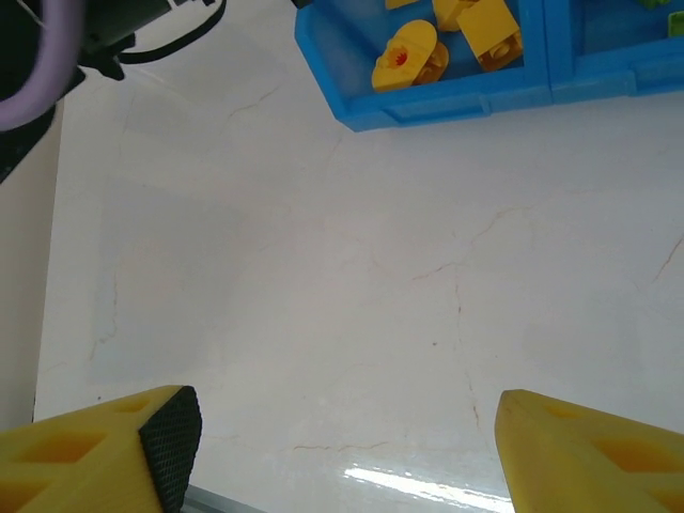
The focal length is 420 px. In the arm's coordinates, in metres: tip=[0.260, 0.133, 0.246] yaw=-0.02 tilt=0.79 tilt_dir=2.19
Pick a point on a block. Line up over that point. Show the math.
Block: pixel (487, 24)
Where the gripper would land: (517, 346)
Offset right in the image ≈ -0.003 m
Offset up in the image ≈ 0.224 m
Image right, in the arm's axes = (cos(yaw), sin(yaw)) = (cos(-0.02), sin(-0.02)) = (1.000, -0.020)
Image up, in the arm's axes = (-sin(yaw), cos(yaw)) = (0.020, 1.000)
Move = offset right × image right + offset up × image up = -0.003 × (1.000, -0.020) + 0.224 × (0.020, 1.000) = (0.001, 0.224) m
New position = tip + move = (0.260, 0.133) + (0.001, 0.224) = (0.261, 0.357) m
Length of the move = √(0.001² + 0.224²) = 0.224 m
Lined up before moving (within 0.02 m)? 0.224 ≥ 0.02, so no
